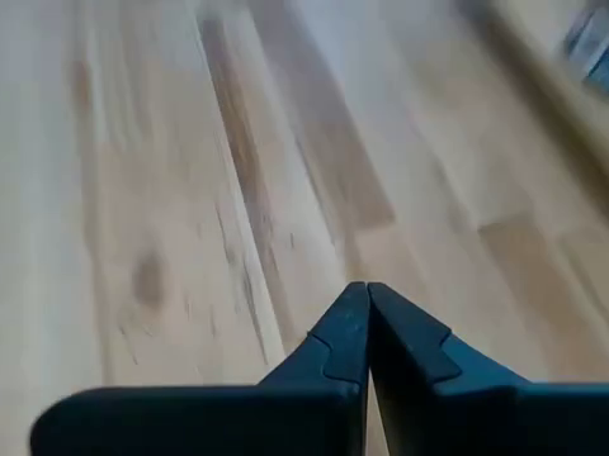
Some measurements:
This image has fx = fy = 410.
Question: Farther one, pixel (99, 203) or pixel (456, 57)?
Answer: pixel (456, 57)

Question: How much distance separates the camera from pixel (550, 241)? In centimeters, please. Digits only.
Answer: 24.6

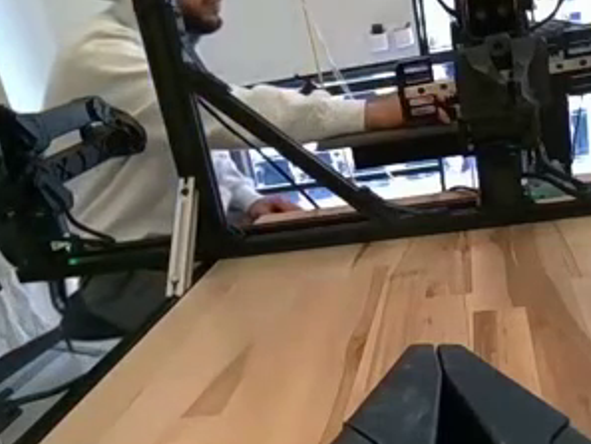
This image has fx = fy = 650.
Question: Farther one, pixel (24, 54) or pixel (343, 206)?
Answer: pixel (24, 54)

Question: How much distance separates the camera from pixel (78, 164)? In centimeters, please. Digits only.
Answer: 90.2

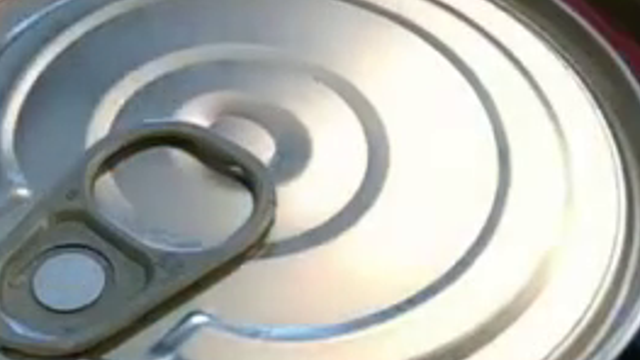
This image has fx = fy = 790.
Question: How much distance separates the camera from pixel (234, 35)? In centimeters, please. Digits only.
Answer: 9.5

